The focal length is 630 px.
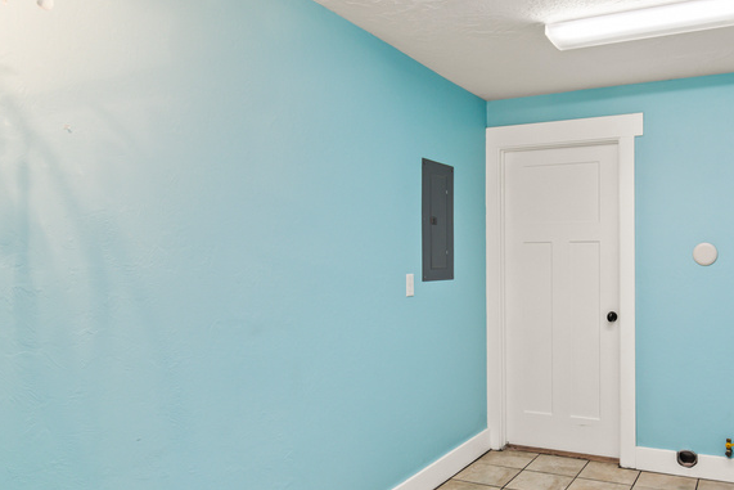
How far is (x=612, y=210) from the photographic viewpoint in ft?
12.2

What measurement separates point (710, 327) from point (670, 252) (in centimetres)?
48

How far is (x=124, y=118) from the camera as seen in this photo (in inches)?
78.8

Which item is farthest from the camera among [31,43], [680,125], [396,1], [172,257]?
[680,125]

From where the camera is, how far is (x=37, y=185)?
179cm

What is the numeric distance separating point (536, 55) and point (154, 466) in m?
2.49

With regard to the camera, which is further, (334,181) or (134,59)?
(334,181)

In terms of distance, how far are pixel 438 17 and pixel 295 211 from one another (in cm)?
105

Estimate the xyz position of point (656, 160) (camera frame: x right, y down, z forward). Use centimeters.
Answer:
(171, -50, 351)

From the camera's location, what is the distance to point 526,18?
2704 millimetres

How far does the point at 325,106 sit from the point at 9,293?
1415 millimetres

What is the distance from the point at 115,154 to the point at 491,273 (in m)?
2.62

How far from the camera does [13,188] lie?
1749 millimetres

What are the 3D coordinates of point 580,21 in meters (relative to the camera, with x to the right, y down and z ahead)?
(0.94, -0.99, 2.69)

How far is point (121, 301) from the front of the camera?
1969mm

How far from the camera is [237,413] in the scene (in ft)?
7.56

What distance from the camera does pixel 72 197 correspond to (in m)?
1.86

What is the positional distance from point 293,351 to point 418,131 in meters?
1.44

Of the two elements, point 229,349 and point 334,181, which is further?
point 334,181

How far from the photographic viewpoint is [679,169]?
11.3 ft

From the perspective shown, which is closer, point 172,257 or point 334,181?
point 172,257

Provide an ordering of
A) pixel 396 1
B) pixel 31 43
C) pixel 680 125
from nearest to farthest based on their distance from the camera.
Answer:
pixel 31 43, pixel 396 1, pixel 680 125

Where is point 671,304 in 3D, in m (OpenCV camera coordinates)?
(1.78, 0.35, 3.45)
